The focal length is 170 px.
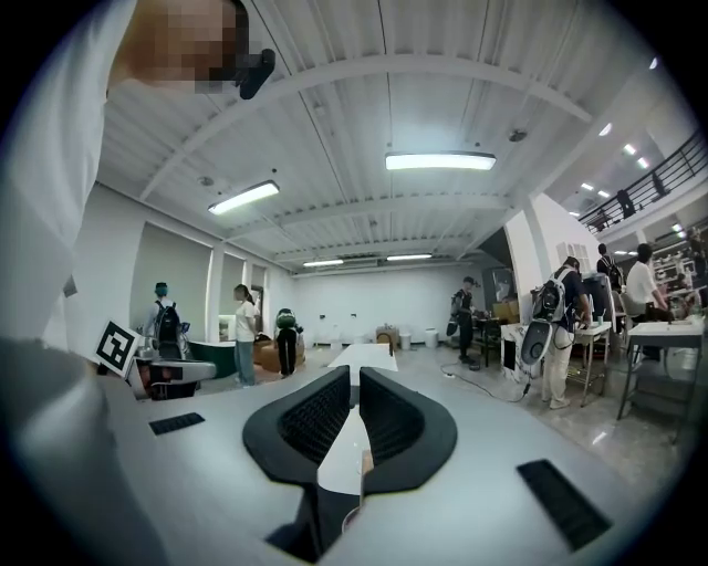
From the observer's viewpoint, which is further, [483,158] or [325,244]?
[325,244]

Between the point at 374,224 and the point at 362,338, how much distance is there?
310.1cm

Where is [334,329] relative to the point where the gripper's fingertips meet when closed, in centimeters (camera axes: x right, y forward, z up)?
(-62.2, 472.9, -128.3)

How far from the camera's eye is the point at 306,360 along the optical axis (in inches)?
143.65

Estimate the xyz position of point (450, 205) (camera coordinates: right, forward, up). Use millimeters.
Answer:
(1487, 2274, 1255)

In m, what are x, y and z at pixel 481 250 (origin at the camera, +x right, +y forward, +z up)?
(3.352, 3.802, 0.924)

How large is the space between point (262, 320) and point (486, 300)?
5.964m

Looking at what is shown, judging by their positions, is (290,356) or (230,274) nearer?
(290,356)

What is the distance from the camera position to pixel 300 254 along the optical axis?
4.429 m

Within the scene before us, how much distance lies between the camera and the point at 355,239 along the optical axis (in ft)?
12.848

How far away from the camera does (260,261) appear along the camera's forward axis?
431.5cm

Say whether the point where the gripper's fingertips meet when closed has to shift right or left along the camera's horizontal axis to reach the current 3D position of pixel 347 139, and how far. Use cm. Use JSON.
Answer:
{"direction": "left", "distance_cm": 7.6}

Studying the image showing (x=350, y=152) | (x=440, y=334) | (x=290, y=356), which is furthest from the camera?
(x=440, y=334)

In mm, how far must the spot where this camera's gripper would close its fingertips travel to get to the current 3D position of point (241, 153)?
2341

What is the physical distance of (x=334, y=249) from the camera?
14.068 feet

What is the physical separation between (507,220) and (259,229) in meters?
4.649

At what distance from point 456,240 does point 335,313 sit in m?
3.843

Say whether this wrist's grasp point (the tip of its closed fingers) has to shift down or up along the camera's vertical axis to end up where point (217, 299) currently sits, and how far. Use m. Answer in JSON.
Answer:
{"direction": "down", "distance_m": 0.239}

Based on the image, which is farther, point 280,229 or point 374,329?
point 374,329

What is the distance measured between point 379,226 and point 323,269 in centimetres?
239.4

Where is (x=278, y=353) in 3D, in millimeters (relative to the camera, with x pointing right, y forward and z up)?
(-1473, 2883, -1297)

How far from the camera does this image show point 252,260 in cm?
405.0

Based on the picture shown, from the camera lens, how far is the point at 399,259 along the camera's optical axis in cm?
423.8

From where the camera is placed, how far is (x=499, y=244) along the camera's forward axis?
3.151 metres

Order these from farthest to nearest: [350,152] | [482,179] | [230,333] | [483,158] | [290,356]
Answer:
[230,333]
[290,356]
[482,179]
[350,152]
[483,158]

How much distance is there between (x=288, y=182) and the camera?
77.95 inches

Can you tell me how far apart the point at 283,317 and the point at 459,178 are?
3.452 m
